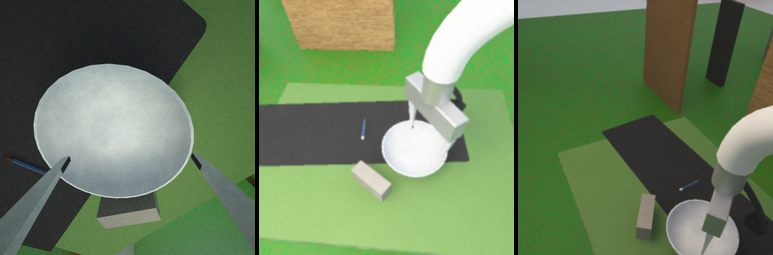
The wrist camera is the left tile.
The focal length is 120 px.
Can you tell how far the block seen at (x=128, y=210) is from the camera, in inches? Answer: 8.0 in
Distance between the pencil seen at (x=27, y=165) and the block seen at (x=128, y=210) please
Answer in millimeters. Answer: 197 mm
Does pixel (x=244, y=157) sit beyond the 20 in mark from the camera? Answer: No
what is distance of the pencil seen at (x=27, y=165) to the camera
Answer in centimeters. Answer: 22.2 cm
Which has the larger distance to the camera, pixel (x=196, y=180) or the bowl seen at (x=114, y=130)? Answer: Pixel (x=196, y=180)
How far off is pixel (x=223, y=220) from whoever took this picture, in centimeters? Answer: 150.5 cm
